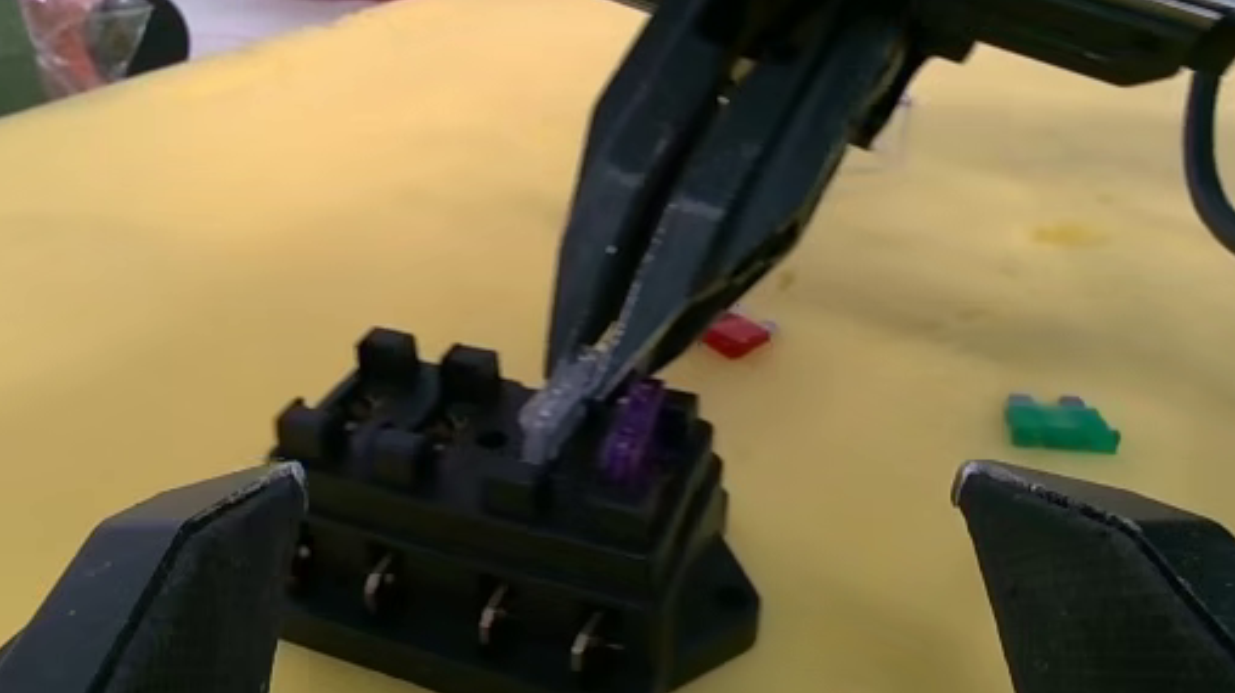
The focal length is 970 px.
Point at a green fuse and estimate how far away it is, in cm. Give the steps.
Position in the image: (1058, 424)
Endpoints: (1004, 421), (1111, 426)
Span in pixels = sqrt((1111 - 1004)^2 + (426 - 421)^2) = 107 px
True span: about 1.9 cm
Distance = focal length * true span / span in pixels = 970 * 1.9 / 107 = 17.2 cm
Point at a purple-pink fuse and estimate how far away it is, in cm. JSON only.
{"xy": [633, 429], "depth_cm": 13.2}
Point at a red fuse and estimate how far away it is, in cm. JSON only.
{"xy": [737, 336], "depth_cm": 21.3}
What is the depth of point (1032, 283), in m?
0.237
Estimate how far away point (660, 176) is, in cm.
14.1
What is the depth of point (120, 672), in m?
0.063
